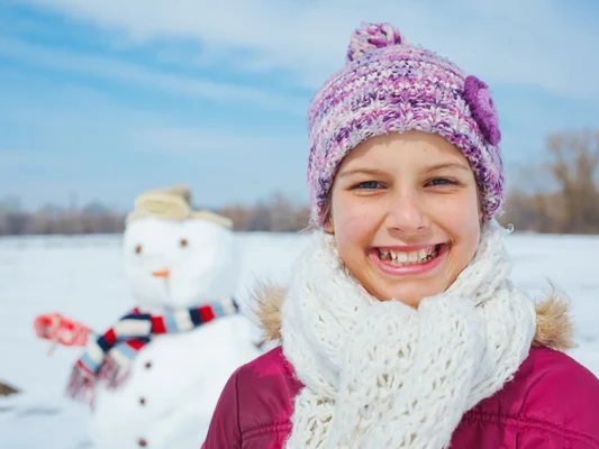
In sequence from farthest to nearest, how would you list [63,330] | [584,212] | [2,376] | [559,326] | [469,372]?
[584,212]
[2,376]
[63,330]
[559,326]
[469,372]

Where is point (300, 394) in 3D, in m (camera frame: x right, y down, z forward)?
(0.00, 0.38, 1.26)

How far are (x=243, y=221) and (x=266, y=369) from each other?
2568cm

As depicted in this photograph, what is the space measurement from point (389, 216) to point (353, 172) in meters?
0.13

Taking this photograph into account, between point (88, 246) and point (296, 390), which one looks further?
point (88, 246)

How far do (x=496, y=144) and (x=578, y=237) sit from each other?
69.3 ft

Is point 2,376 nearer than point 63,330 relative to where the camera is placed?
No

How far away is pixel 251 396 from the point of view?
1.36 m

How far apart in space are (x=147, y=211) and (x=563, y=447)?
8.43 ft

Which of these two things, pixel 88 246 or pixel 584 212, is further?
pixel 584 212

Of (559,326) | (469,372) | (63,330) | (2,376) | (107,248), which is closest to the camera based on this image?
(469,372)

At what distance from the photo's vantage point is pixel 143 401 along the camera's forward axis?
2820 millimetres

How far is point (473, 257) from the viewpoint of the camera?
125 cm

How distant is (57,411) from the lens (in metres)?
3.85

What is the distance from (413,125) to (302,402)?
2.09 feet

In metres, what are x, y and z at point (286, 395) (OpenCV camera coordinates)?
(-0.03, 0.41, 1.34)

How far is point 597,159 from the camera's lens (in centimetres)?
3196

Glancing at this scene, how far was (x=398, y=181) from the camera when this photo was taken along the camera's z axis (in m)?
1.18

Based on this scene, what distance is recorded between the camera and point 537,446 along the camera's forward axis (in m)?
1.11

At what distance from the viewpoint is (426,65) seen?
1.24 metres

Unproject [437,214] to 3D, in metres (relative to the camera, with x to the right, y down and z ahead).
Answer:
(0.29, -0.02, 1.18)

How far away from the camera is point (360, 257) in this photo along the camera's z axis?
1.26m

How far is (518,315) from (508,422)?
0.72 feet
